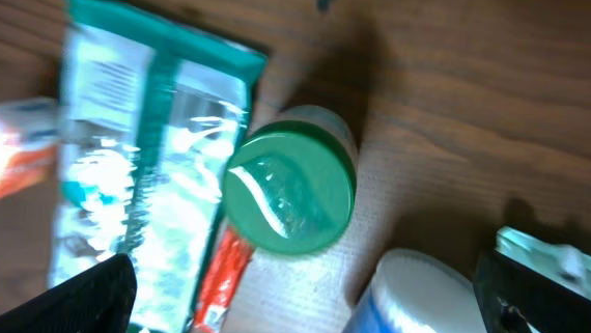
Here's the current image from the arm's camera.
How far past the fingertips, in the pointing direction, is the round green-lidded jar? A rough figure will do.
Around 0.06 m.
